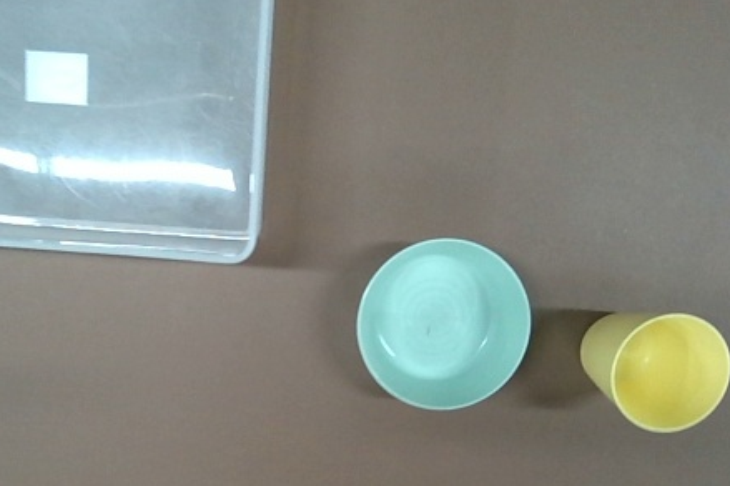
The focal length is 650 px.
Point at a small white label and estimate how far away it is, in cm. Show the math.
Pixel: (55, 75)
Edges: (25, 76), (87, 80)
Size in pixels = sqrt((87 - 25)**2 + (80 - 76)**2) = 62 px
True size ~ 4.5 cm
Distance from the camera = focal length * true size / size in pixels = 650 * 4.5 / 62 = 47.2 cm
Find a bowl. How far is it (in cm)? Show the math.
Pixel: (443, 317)
Edges: (443, 238), (443, 410)
Size in pixels = 410 - 238 = 172 px
True size ~ 12.1 cm
Distance from the camera = focal length * true size / size in pixels = 650 * 12.1 / 172 = 45.7 cm
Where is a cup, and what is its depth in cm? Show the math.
Pixel: (660, 365)
Edges: (656, 315), (656, 431)
Size in pixels = 431 - 315 = 116 px
True size ~ 8.1 cm
Distance from the camera = focal length * true size / size in pixels = 650 * 8.1 / 116 = 45.4 cm
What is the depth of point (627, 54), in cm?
45.4
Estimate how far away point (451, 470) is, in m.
0.512
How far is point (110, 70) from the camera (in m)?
0.462
